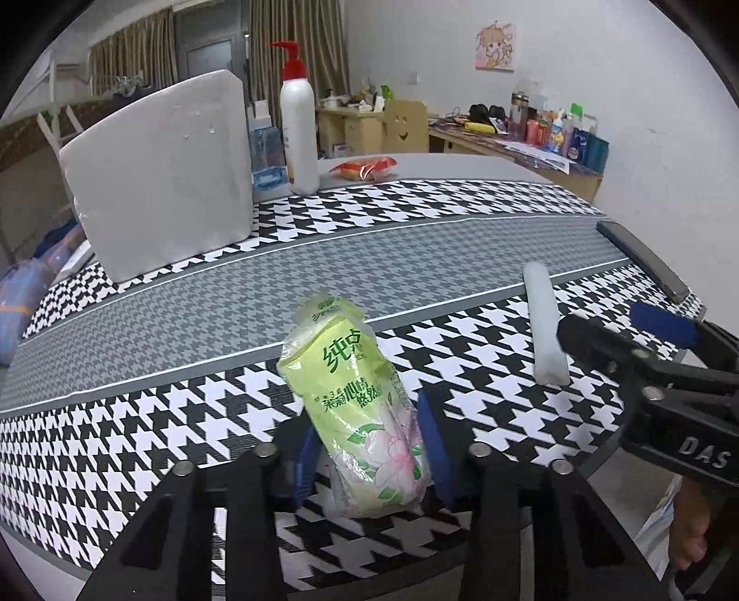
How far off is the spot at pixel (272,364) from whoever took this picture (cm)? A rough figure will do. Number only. 15
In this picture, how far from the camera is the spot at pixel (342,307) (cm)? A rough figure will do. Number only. 12
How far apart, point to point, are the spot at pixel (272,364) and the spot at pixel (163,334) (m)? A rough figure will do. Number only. 0.09
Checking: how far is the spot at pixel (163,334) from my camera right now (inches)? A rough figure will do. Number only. 6
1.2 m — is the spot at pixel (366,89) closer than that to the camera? No.
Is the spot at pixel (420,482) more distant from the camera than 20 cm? No.
